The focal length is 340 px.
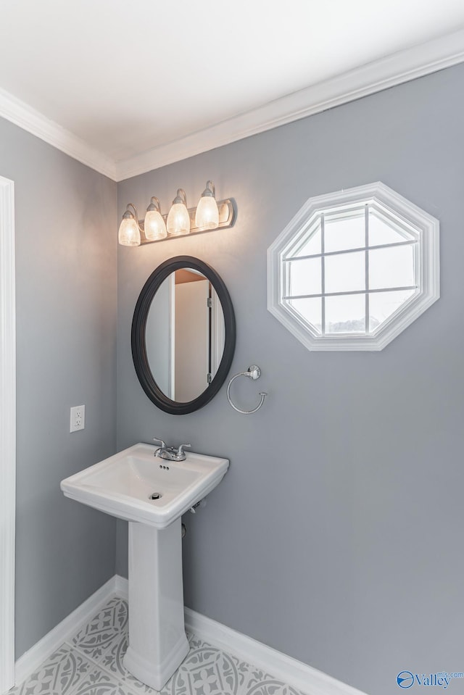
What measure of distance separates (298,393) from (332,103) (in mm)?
1150

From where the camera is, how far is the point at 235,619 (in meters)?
1.56

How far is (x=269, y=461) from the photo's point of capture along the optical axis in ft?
4.82

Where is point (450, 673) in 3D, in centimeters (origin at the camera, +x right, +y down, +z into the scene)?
(75, 111, 116)

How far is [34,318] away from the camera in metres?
1.50

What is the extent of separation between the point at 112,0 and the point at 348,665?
7.91ft

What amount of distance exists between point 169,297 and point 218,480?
91cm

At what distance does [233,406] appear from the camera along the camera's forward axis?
1.51 metres

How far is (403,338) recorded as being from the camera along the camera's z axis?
1.21 m

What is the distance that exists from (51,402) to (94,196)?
1072 millimetres

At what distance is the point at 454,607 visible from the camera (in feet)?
3.76

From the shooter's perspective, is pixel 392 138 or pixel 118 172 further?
pixel 118 172

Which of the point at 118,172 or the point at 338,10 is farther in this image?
the point at 118,172

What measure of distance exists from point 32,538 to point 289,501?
1136 millimetres

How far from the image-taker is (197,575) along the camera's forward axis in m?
1.67

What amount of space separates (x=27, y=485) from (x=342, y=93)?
205 cm

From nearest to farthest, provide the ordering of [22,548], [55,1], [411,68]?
[55,1] < [411,68] < [22,548]

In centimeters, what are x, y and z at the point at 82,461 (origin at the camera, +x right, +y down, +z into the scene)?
(-77, 58, 173)

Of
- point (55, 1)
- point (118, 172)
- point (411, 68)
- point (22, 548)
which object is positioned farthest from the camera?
point (118, 172)

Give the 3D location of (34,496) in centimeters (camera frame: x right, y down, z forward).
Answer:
(-88, 66, 150)

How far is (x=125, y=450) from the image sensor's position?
177cm

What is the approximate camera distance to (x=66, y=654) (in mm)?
1535
